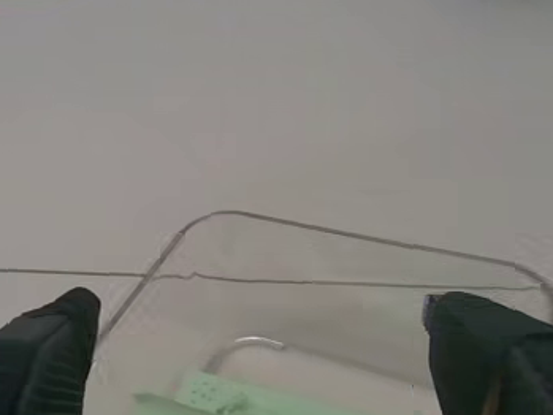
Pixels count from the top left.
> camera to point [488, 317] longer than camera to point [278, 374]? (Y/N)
N.
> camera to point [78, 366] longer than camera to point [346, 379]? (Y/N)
N.
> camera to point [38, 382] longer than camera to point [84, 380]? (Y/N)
N.
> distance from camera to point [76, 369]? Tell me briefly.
Roughly 3.2 in from the viewpoint.
